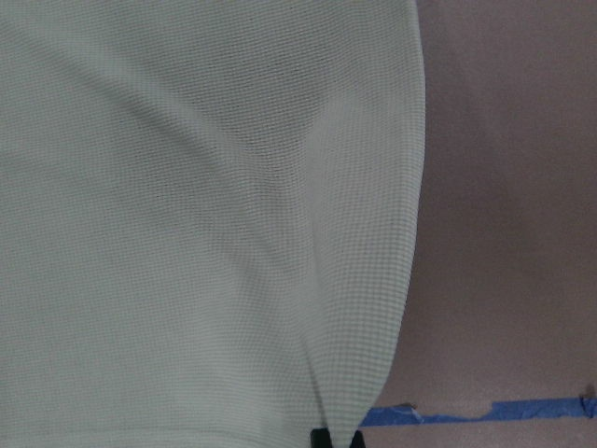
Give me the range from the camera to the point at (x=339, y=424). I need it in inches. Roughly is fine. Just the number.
6
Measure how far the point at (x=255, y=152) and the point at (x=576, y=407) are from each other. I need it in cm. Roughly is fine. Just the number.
21
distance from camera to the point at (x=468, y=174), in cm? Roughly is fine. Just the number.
22
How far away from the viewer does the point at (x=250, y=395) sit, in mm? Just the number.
216
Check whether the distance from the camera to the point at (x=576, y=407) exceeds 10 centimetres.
Yes.
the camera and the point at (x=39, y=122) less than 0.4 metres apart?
Yes.
